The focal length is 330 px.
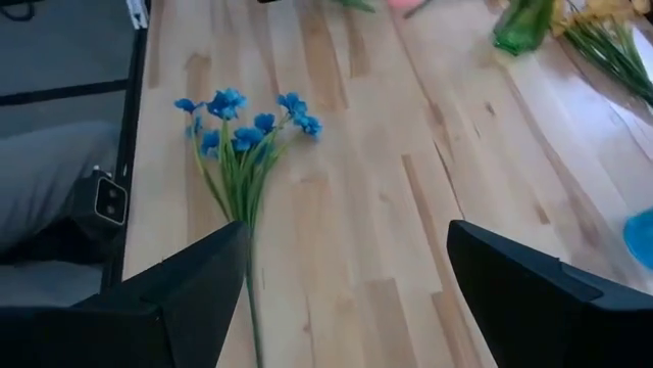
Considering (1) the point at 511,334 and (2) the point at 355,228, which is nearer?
(1) the point at 511,334

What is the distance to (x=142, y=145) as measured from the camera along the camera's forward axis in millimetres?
410

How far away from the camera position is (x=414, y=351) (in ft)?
0.973

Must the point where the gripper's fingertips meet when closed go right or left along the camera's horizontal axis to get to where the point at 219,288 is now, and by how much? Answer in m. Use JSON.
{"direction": "left", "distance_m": 0.037}

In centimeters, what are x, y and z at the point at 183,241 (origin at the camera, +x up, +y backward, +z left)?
(-6.4, -35.2, 15.0)

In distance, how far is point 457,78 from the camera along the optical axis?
1.433 ft

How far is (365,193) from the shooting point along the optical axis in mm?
368

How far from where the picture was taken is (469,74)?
439 millimetres

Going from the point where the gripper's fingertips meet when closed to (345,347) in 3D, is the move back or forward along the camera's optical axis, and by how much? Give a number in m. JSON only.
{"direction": "forward", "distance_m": 0.191}

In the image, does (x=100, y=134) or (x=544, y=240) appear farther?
(x=100, y=134)

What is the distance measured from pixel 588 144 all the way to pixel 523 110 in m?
0.079

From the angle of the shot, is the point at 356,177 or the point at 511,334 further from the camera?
the point at 356,177

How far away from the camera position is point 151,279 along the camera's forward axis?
6.6cm

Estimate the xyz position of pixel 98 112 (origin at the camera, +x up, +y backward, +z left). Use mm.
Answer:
(312, -1497, 1030)

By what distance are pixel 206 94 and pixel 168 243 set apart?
0.670ft

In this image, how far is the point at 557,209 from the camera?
1.149ft

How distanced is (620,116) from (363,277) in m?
0.373

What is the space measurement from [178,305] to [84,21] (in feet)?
7.764

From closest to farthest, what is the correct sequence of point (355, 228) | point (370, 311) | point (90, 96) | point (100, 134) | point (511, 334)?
point (511, 334) → point (370, 311) → point (355, 228) → point (100, 134) → point (90, 96)

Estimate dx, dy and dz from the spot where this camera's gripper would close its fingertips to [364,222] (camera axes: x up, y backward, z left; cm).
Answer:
(-2.5, -24.4, -3.2)

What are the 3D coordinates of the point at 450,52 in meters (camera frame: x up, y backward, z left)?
(0.179, -0.458, -0.175)

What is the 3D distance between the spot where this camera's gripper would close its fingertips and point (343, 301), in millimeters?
231

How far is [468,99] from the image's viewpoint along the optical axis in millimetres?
420

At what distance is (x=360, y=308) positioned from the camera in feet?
1.033

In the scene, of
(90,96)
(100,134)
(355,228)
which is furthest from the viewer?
(90,96)

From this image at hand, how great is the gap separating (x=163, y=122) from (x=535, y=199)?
451 mm

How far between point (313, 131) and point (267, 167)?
6.7cm
